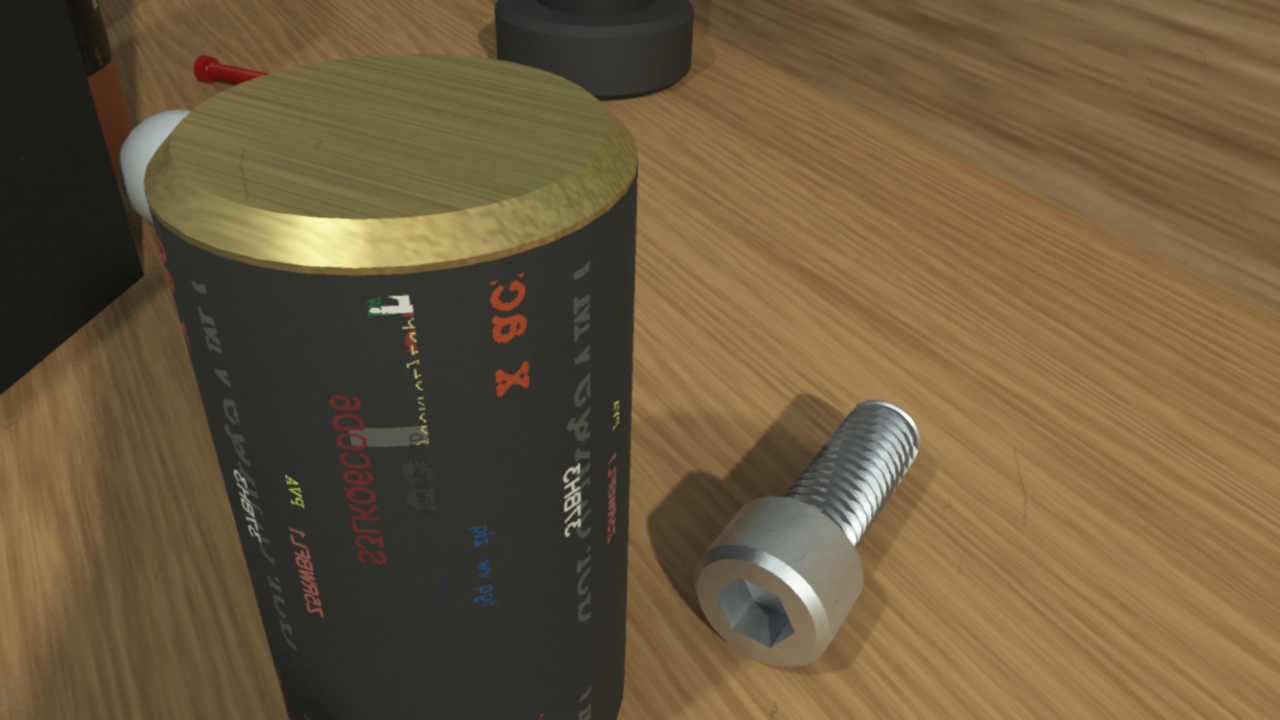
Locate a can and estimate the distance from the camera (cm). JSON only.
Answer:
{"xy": [417, 376], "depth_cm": 12.5}

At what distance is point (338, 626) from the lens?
0.151 metres

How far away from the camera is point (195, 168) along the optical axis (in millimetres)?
126

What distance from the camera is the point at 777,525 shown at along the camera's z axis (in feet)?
0.681

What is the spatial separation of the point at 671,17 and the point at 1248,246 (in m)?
0.264

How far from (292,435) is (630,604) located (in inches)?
4.59

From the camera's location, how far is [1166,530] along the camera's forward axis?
25.4 cm

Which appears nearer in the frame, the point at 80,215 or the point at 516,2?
the point at 80,215

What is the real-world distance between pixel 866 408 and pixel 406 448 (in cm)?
14.9

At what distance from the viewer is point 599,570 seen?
16.6cm

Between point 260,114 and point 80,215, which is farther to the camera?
point 80,215

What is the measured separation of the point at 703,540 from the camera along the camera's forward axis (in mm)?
247

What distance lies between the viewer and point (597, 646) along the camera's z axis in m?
0.176

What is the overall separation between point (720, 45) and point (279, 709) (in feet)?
1.453

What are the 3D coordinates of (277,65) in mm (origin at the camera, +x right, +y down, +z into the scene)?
(-182, -148, 514)

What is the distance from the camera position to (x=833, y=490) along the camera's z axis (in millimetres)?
228

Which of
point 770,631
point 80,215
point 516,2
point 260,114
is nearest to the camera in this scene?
point 260,114

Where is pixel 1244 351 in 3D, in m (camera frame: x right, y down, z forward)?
(0.189, -0.003, 0.321)
